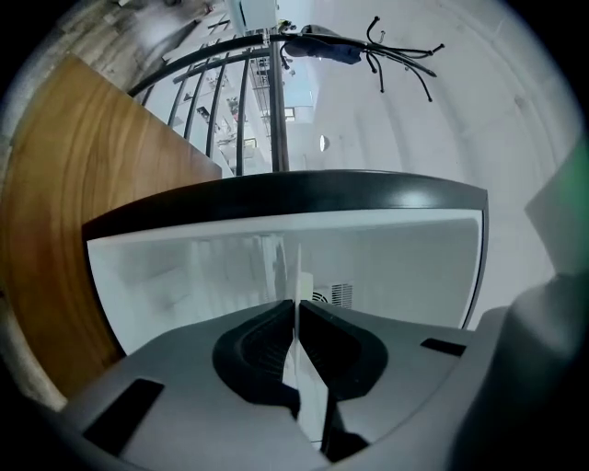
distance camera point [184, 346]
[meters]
0.044 meters.
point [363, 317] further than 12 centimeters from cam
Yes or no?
No.
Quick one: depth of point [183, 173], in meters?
0.361 meters.
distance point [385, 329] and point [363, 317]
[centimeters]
1.5 centimeters.
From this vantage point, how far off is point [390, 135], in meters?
2.889 meters.
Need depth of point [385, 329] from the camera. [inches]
2.1 inches.
